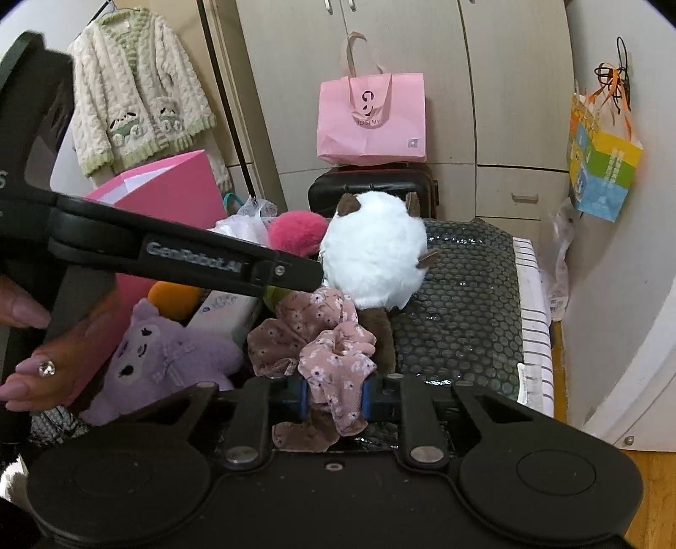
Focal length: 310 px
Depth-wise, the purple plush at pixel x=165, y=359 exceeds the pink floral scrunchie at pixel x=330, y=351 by 5 centimeters.
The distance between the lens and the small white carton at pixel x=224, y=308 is 22 centimeters.
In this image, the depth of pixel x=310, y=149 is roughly 100 centimeters.
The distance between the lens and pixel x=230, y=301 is 23 centimeters.
